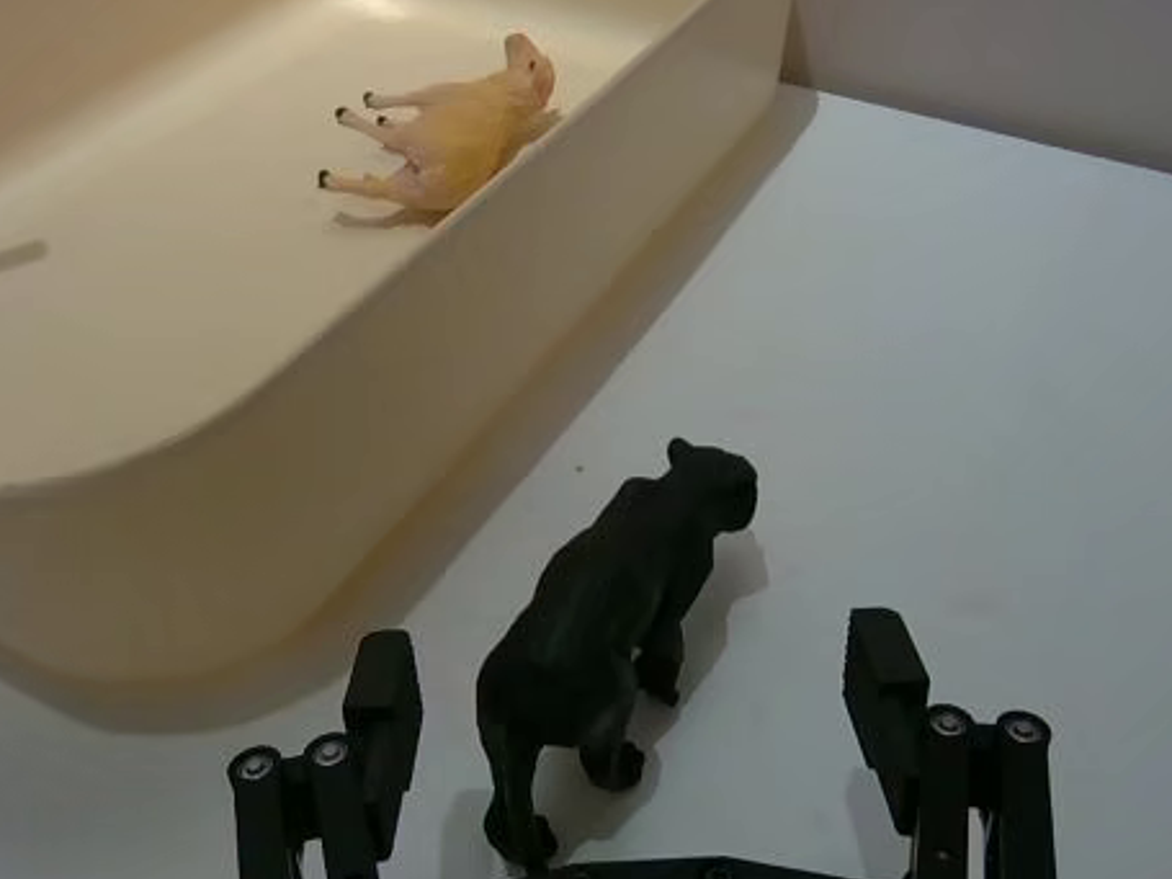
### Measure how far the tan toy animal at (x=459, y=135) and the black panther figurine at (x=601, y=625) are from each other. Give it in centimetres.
approximately 21.9 centimeters

